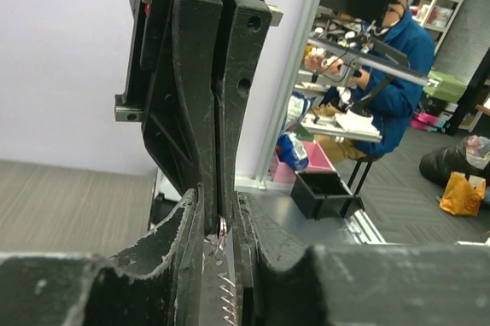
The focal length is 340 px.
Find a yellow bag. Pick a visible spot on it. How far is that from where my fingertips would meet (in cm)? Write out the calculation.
Where the fingertips would meet: pixel (219, 195), depth ≈ 14.9 cm
Yellow bag: pixel (463, 195), depth ≈ 264.0 cm
Forward = object depth - fingertip depth = 264.0 - 14.9 = 249.1 cm
Right of the fingertips ≈ 189.1 cm
Down from the fingertips ≈ 30.4 cm
Straight-line distance = √(forward² + right² + down²) = √(249.1² + 189.1² + 30.4²) = 314.2 cm
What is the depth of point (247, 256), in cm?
8.4
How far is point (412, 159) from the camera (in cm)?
352.9
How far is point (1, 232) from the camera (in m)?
0.64
